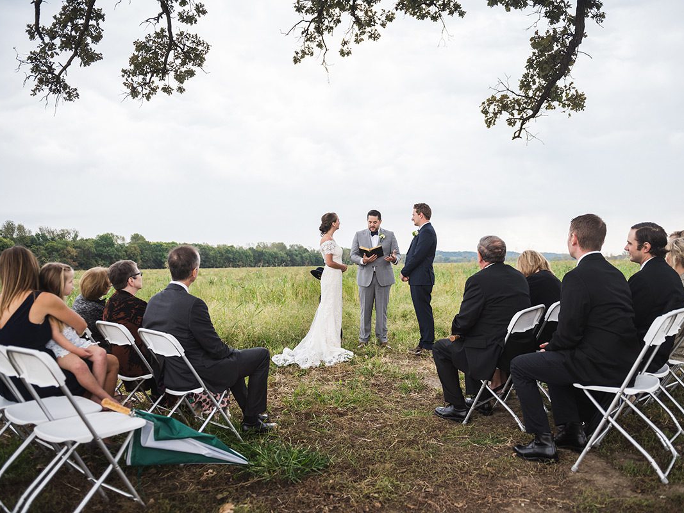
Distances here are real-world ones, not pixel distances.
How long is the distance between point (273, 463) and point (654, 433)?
10.7 feet

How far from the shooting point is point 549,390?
4.39 metres

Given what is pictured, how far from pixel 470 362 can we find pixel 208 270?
15188mm

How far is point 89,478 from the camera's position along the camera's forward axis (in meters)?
3.52

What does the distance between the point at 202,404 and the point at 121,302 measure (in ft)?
3.91

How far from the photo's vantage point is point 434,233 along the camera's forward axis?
8.49m

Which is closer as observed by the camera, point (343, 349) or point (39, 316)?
point (39, 316)

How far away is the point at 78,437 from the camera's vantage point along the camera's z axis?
3.05 m

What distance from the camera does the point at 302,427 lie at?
4971 mm

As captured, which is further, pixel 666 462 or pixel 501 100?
pixel 501 100

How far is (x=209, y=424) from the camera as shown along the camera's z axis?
189 inches

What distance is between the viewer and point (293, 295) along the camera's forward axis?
11.2 m

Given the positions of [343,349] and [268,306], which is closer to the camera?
[343,349]

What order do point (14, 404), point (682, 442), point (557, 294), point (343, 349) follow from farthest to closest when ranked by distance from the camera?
point (343, 349), point (557, 294), point (682, 442), point (14, 404)

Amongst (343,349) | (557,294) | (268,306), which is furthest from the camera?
(268,306)

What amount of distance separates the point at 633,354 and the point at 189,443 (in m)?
3.39

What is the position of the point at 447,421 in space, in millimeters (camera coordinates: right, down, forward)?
(1024, 1607, 5083)

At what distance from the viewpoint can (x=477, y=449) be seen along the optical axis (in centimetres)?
438

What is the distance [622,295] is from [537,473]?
1484 mm

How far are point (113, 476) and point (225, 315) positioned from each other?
5536 millimetres

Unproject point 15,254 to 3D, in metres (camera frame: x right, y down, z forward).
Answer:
(-2.34, -0.01, 3.84)

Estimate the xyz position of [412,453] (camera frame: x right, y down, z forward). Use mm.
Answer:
(577, 1606, 4277)

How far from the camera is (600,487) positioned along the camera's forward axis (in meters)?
3.61
